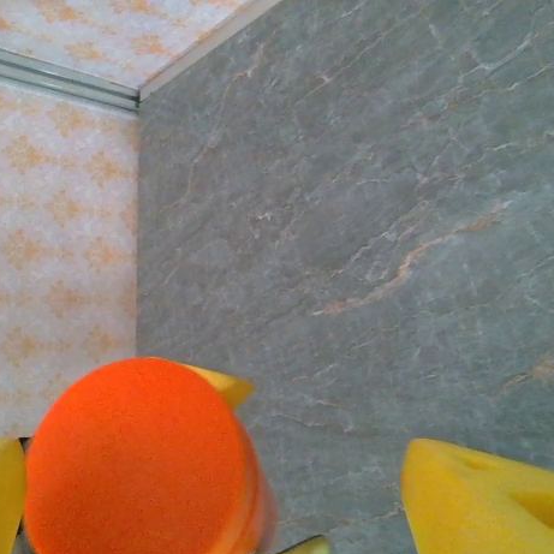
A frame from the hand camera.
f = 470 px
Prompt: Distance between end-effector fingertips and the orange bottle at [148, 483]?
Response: 1.4cm

